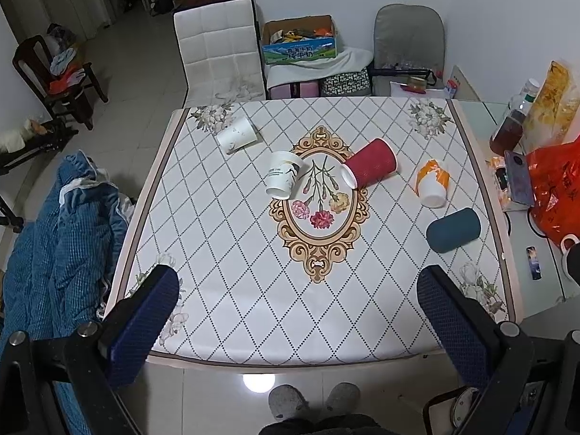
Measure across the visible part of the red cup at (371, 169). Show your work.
True size ≈ 8.1 cm
Edge pixels: (359, 150), (378, 181)
Apparent size = √((378 − 359)² + (181 − 150)²) = 36 px
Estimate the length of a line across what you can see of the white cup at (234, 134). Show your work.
True size ≈ 9.8 cm
Edge pixels: (218, 143), (252, 126)
Apparent size = √((252 − 218)² + (143 − 126)²) = 38 px
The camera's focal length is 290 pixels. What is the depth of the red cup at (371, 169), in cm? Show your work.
Distance = focal length × true size ÷ apparent size = 290 × 8.1 ÷ 36 = 65.2 cm
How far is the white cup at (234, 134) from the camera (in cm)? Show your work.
Distance = focal length × true size ÷ apparent size = 290 × 9.8 ÷ 38 = 74.8 cm
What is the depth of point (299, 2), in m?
1.285
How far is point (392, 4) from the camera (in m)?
1.251
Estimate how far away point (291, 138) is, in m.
0.768
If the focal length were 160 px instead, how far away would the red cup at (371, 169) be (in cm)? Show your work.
Distance = focal length × true size ÷ apparent size = 160 × 8.1 ÷ 36 = 36.0 cm
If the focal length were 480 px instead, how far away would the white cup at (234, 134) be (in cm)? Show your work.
Distance = focal length × true size ÷ apparent size = 480 × 9.8 ÷ 38 = 123.8 cm
